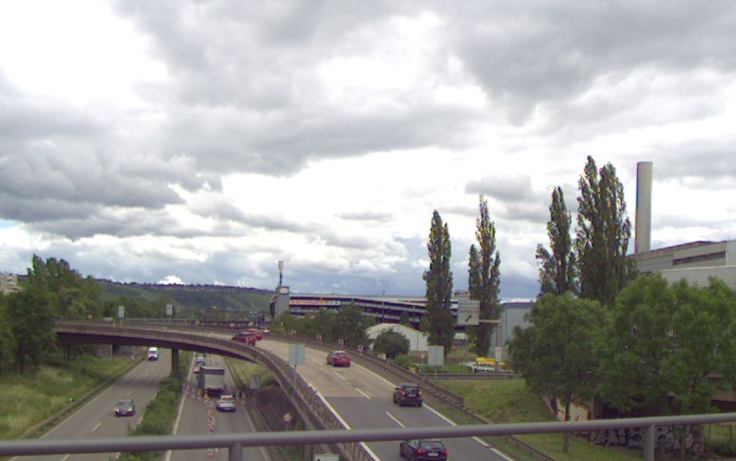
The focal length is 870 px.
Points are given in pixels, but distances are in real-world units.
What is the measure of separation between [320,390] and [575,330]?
24920 millimetres

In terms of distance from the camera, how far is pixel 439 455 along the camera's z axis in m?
41.1

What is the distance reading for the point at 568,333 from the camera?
47652 mm

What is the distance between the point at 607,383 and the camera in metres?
41.7

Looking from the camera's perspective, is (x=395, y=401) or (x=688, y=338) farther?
(x=395, y=401)

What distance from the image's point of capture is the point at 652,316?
4145 cm

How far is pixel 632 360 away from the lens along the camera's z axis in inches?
1603

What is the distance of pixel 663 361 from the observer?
131ft

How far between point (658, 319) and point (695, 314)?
1960mm

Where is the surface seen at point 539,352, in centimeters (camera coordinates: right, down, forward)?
(931, 641, 4739)

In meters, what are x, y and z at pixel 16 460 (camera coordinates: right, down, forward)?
(-23.49, 14.63, 55.57)

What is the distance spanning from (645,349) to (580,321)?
5.44 metres

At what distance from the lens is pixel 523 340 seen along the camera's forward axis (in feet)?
165

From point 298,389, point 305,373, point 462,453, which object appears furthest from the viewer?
point 305,373

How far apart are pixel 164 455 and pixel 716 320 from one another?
120 feet

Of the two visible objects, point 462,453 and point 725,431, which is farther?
point 725,431

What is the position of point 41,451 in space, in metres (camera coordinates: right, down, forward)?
(-23.21, 15.00, 59.27)

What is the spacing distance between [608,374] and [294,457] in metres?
22.5

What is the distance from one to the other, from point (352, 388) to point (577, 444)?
1919 centimetres

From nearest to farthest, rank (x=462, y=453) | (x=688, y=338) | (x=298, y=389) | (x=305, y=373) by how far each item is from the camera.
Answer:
(x=688, y=338) < (x=462, y=453) < (x=298, y=389) < (x=305, y=373)

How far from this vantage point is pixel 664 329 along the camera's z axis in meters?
43.5

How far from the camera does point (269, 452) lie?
203ft
